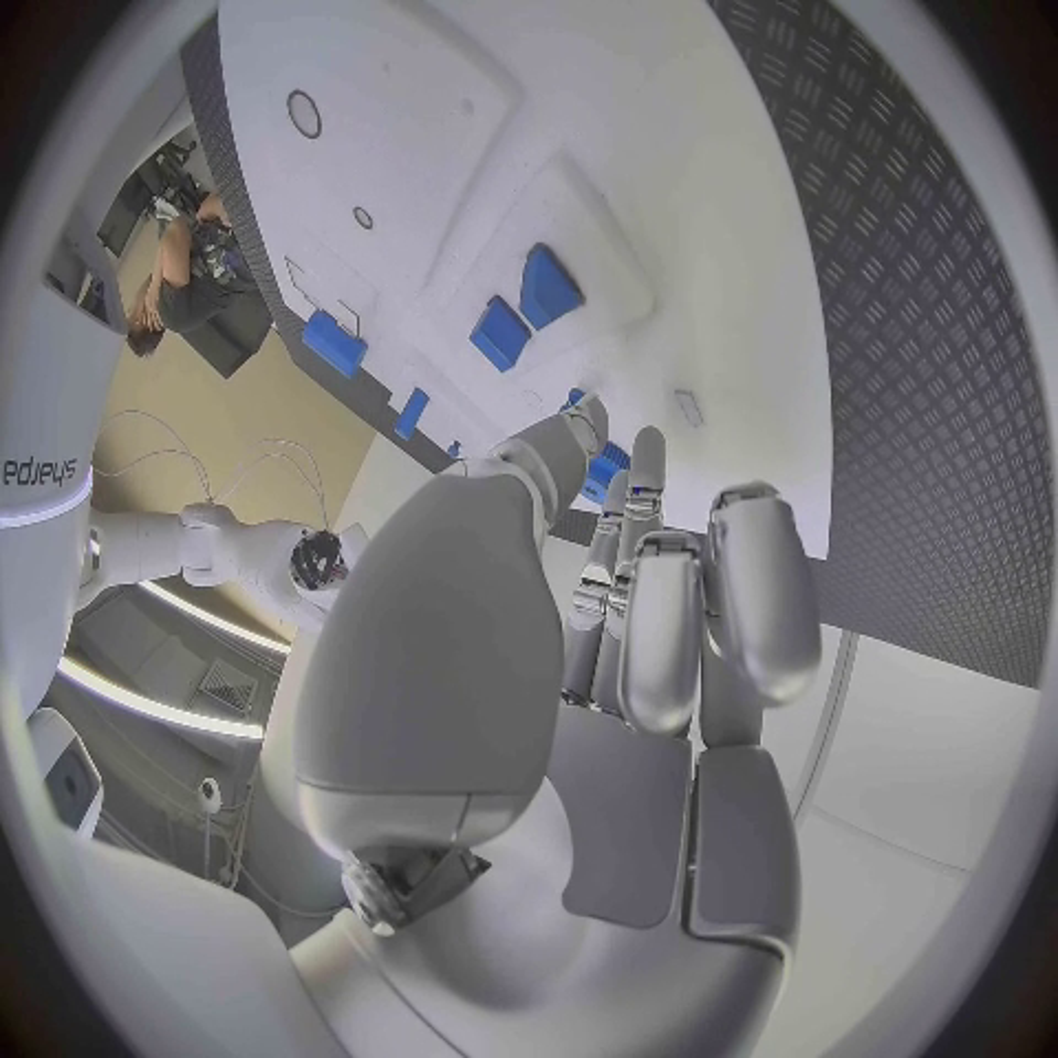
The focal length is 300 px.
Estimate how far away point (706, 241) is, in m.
0.062
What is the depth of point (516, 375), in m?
0.173
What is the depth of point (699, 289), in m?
0.077
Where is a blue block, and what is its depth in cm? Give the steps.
Pixel: (549, 292)
Edge pixels: (524, 265), (561, 315)
Span in pixels = √((561 - 524)² + (315 - 265)²) = 62 px
Actual span ≈ 1.9 cm
Depth = focal length · actual span / span in pixels = 300 · 1.9 / 62 = 9.2 cm
